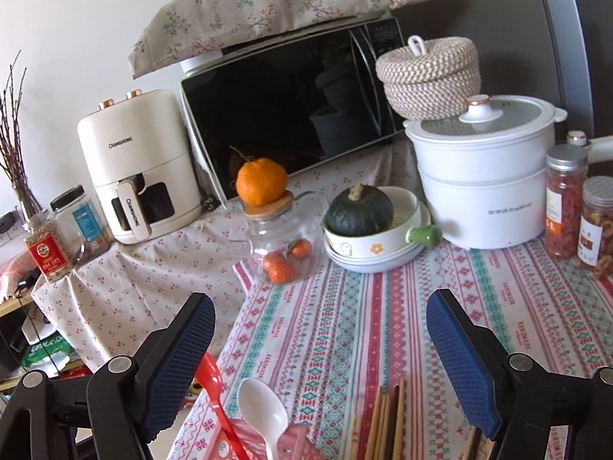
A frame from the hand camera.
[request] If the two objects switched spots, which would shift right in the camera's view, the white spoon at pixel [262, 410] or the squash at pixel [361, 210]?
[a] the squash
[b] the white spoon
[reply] b
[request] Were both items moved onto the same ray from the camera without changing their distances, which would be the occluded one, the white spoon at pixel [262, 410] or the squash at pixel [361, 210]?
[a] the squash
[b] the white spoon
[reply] a
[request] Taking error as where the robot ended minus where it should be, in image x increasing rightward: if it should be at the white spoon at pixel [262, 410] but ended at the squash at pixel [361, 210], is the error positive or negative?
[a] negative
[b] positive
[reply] b
